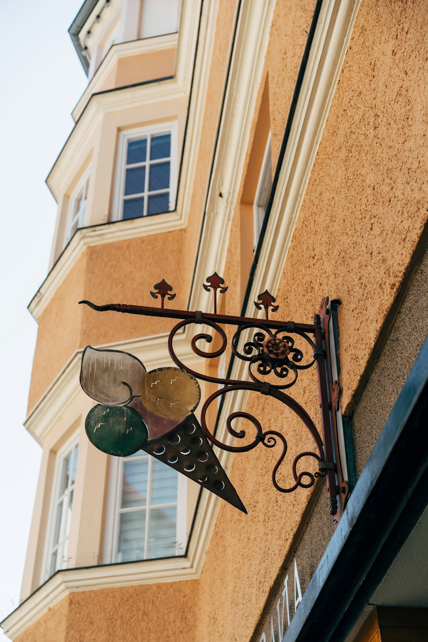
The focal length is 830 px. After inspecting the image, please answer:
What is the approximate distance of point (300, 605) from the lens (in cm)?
310

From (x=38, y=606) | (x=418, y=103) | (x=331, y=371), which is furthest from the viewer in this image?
(x=38, y=606)

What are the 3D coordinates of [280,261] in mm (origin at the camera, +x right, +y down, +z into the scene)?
(373, -338, 4703)

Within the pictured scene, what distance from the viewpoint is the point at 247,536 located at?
16.7 ft

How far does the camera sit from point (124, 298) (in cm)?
952

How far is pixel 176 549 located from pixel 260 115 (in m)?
4.10

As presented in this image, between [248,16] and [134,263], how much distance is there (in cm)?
402

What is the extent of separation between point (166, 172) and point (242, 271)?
486cm

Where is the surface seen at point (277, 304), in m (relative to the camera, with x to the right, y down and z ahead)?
(0.36, -0.09, 4.80)

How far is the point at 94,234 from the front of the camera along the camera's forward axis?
10.1 metres

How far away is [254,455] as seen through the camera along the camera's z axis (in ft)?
16.5

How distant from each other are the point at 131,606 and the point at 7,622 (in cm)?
167

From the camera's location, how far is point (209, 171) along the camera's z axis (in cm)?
770

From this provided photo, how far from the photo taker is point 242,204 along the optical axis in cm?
683

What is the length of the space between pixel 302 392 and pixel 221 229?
11.9 feet

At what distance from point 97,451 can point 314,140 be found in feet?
16.5

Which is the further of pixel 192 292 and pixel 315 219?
pixel 192 292

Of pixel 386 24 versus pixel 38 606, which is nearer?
pixel 386 24

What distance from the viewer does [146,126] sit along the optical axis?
11320mm

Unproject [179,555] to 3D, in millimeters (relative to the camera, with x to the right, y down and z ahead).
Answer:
(-322, 2159, 7699)

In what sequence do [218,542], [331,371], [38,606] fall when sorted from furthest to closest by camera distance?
1. [38,606]
2. [218,542]
3. [331,371]

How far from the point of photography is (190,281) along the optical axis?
9.07 m

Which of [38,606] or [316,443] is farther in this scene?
[38,606]
